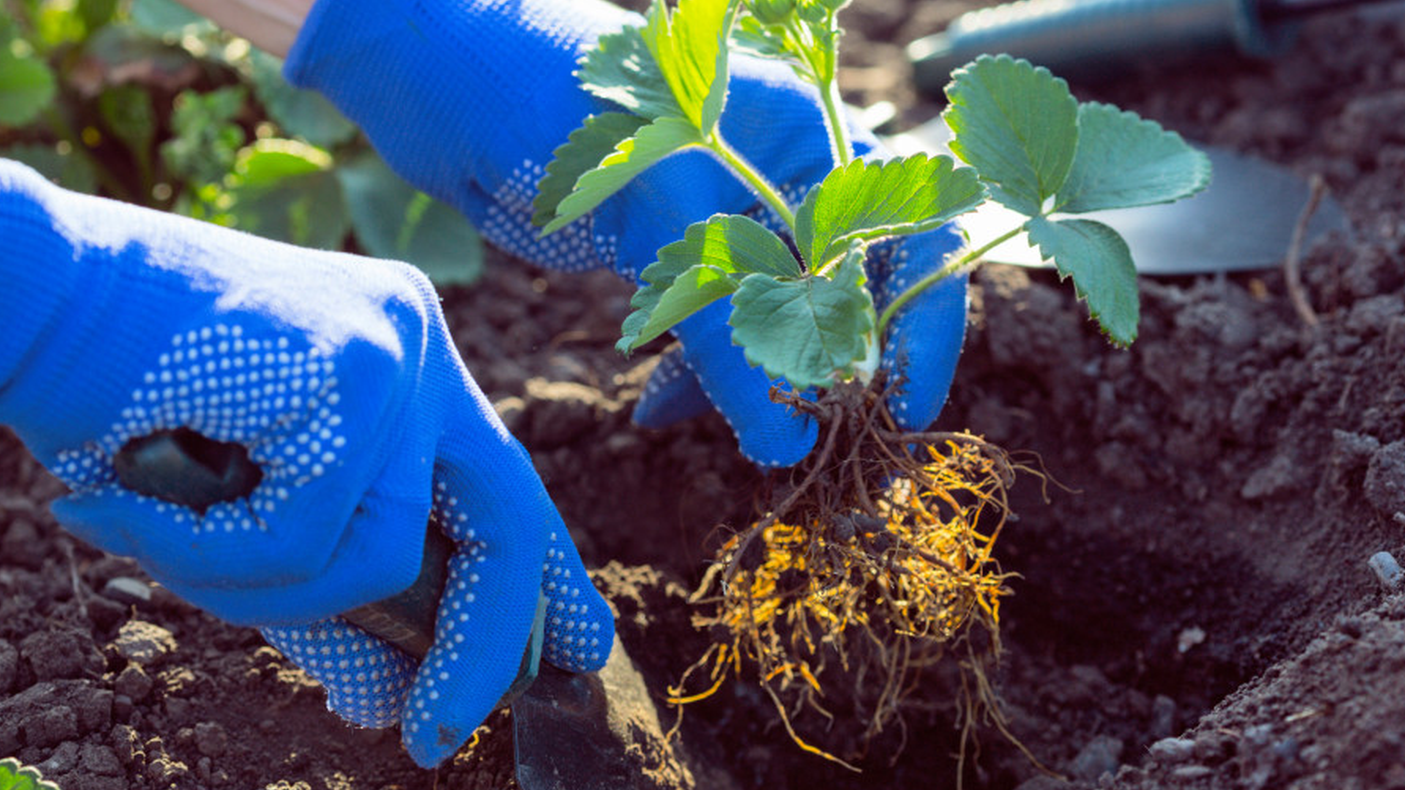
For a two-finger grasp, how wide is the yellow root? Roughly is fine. about 12 centimeters
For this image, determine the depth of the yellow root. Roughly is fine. about 59 centimeters
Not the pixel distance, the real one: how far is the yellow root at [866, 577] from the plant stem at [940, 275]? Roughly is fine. about 11 centimeters
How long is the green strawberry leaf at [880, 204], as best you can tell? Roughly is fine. about 6 centimeters
